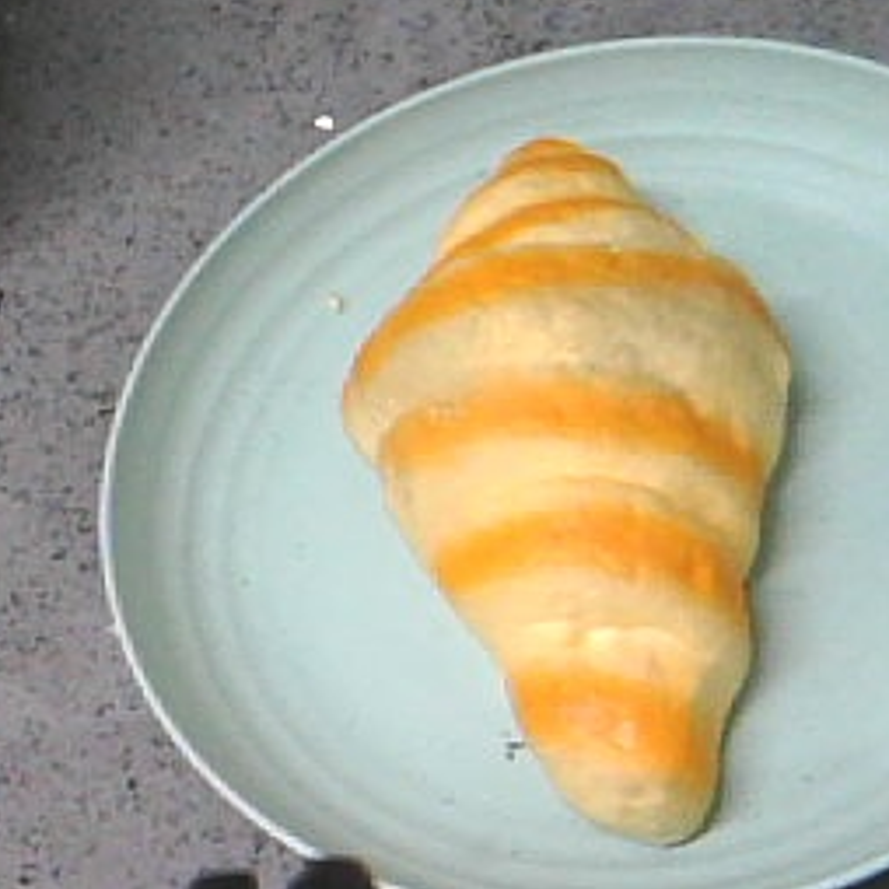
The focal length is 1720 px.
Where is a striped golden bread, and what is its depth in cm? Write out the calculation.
Location: (561, 407)
Opposite edges: (441, 587), (785, 385)
Size in the image = sqrt((785 - 441)^2 + (587 - 385)^2) = 399 px
Real size ≈ 7.3 cm
Depth = focal length * real size / size in the image = 1720 * 7.3 / 399 = 31.5 cm
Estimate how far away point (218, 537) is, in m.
0.361
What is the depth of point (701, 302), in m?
0.314
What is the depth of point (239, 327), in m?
0.376
